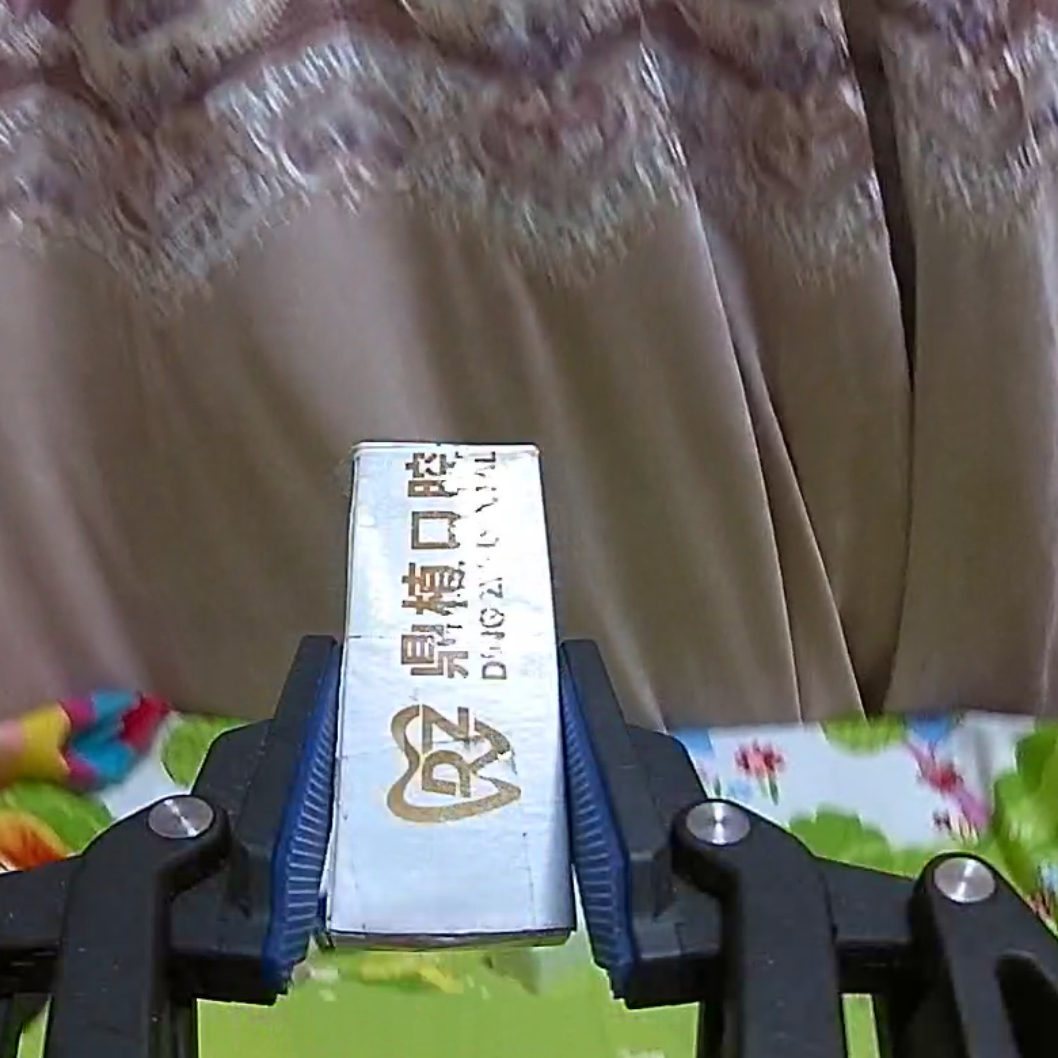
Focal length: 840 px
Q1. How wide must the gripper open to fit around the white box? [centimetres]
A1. 2.9cm

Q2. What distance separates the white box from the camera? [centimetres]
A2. 9.8cm

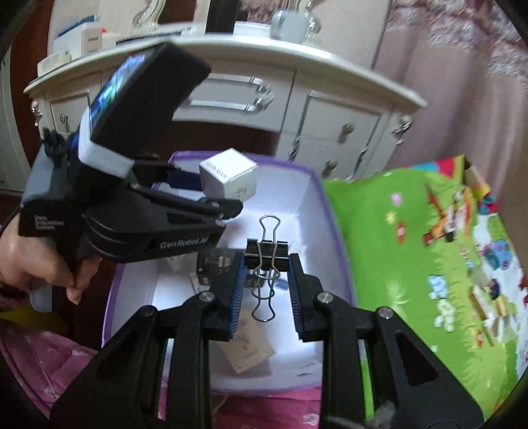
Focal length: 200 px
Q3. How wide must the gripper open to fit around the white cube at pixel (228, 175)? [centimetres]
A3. 5.4cm

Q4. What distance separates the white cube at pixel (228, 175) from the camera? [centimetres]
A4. 17.4cm

